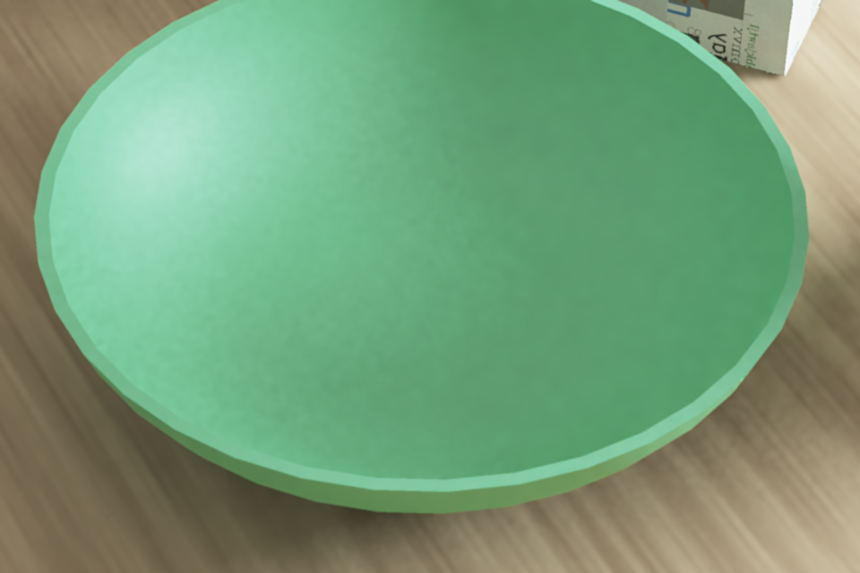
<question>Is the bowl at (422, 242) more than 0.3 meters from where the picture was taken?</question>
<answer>yes</answer>
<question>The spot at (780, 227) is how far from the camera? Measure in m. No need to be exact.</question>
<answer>about 0.67 meters</answer>
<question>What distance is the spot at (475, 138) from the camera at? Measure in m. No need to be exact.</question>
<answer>about 0.72 meters</answer>
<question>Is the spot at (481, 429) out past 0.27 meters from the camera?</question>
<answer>yes</answer>
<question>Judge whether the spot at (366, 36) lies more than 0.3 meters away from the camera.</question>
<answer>yes</answer>
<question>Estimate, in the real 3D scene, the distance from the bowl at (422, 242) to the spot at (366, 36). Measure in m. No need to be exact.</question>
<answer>about 0.05 meters</answer>
